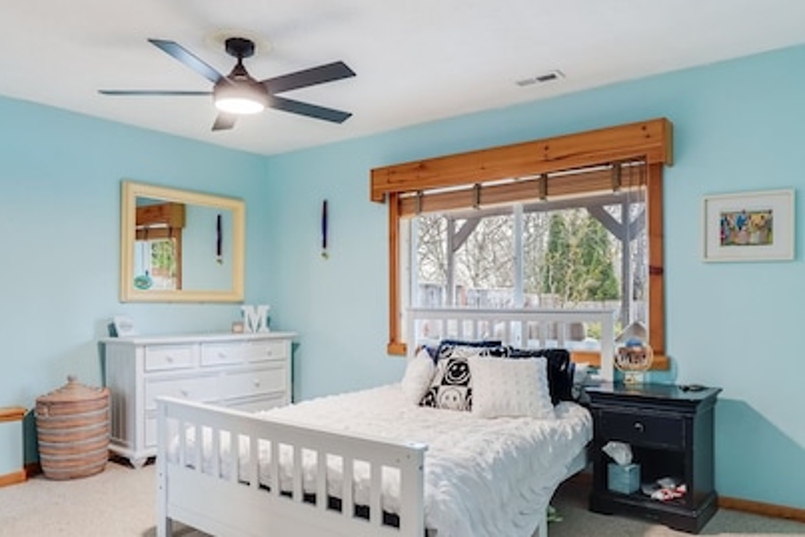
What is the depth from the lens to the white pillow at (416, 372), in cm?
373.2
